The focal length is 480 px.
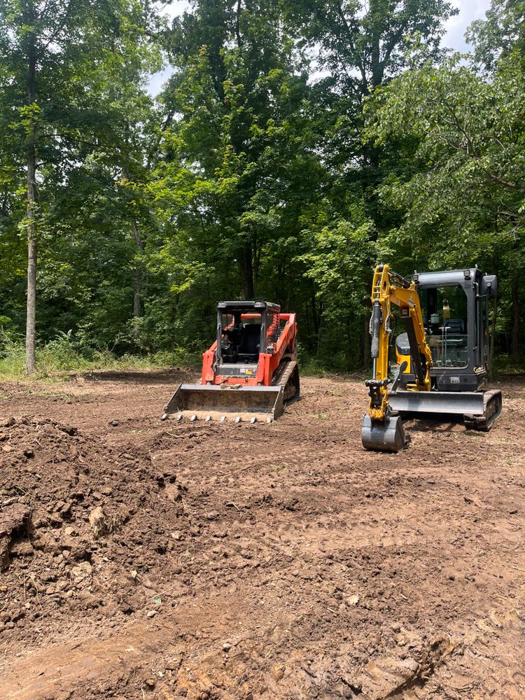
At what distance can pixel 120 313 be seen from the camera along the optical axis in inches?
935

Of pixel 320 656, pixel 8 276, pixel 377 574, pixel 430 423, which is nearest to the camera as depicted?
pixel 320 656

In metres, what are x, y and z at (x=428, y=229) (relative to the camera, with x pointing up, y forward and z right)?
(3.76, 14.92, 5.21)

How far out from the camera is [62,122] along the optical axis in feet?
46.1

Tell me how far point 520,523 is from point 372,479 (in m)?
1.61

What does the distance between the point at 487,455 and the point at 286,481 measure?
3235 mm

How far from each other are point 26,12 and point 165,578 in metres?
16.3

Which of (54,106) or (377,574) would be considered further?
(54,106)

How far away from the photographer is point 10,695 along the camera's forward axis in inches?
89.3

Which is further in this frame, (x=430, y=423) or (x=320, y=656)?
(x=430, y=423)

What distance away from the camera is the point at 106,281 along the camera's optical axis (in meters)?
22.9

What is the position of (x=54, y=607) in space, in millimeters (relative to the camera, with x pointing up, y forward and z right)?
(-1580, 2918, -1271)

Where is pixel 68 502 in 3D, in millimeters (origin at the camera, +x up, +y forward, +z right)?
(-1175, 3678, -1494)

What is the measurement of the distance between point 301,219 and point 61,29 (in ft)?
31.6

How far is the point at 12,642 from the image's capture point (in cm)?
266

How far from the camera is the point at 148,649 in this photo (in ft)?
8.55

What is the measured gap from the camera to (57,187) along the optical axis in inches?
571

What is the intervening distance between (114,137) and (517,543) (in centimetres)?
1516

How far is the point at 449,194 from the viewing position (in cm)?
1204

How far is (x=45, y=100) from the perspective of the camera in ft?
47.8

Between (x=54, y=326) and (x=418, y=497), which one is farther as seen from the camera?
(x=54, y=326)

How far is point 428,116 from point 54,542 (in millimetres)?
12449

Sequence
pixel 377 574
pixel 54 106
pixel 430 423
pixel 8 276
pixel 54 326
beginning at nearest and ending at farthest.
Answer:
1. pixel 377 574
2. pixel 430 423
3. pixel 54 106
4. pixel 8 276
5. pixel 54 326
